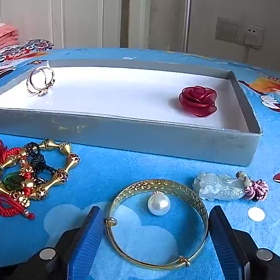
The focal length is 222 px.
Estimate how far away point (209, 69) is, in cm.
29.0
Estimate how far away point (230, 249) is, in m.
0.077
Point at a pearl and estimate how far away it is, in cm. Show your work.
Pixel: (158, 205)
Edge pixels: (153, 215), (164, 193)
Span in the image = √((164 - 153)² + (215 - 193)²) = 25 px
True span ≈ 1.5 cm
Distance = focal length × true span / span in the image = 222 × 1.5 / 25 = 13.3 cm
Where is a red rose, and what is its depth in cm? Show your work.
Pixel: (198, 101)
Edge pixels: (179, 101), (215, 101)
Span in the image = 215 - 179 = 36 px
True span ≈ 3.9 cm
Distance = focal length × true span / span in the image = 222 × 3.9 / 36 = 24.0 cm
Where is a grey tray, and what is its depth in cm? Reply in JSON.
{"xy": [116, 132], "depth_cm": 17.2}
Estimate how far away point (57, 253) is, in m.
0.068
